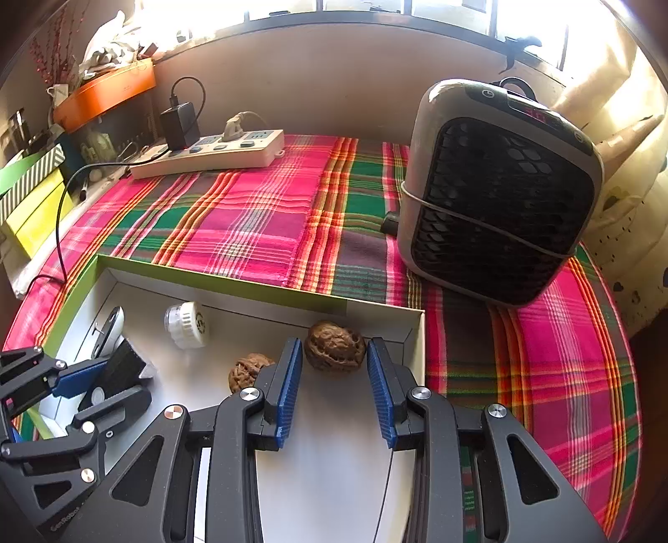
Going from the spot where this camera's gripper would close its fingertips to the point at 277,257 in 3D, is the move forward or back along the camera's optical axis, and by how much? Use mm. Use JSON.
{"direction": "forward", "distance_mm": 55}

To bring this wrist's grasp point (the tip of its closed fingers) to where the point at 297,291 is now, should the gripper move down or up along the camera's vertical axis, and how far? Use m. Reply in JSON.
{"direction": "up", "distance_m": 0.031}

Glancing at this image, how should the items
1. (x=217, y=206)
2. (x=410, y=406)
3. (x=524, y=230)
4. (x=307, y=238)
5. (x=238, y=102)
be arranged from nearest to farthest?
(x=410, y=406), (x=524, y=230), (x=307, y=238), (x=217, y=206), (x=238, y=102)

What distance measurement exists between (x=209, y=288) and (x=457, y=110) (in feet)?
0.518

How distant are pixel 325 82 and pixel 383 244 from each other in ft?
1.063

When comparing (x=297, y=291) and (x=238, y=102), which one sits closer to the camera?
(x=297, y=291)

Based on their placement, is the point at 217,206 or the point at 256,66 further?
the point at 256,66

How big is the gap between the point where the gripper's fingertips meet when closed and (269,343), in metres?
0.038

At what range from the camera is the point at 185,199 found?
0.244 m

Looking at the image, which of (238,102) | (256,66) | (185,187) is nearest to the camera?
(185,187)

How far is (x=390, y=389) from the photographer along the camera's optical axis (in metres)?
0.080

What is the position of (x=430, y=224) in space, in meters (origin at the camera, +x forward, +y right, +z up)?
(0.132, 0.054, 0.030)

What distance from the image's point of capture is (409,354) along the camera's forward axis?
0.121 metres

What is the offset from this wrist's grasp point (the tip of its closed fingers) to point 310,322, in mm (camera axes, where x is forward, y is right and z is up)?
(10, -13, 13)

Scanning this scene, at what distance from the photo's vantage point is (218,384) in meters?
0.123

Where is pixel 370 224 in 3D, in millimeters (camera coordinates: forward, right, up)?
(210, 32, 46)

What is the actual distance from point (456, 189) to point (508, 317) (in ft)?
0.341

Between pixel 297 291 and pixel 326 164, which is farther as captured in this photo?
pixel 326 164

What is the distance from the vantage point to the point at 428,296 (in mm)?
163

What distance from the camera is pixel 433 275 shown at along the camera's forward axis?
15.4 centimetres

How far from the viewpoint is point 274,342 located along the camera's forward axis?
0.460ft

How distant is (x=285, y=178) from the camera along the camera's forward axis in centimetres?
26.0

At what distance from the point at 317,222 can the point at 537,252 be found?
16.5 centimetres

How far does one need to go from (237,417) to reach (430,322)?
12.5 centimetres

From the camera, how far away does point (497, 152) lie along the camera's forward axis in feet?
0.294

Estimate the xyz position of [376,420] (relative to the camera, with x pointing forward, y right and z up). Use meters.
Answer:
(0.113, 0.022, -0.070)

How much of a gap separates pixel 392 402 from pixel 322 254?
0.130 metres
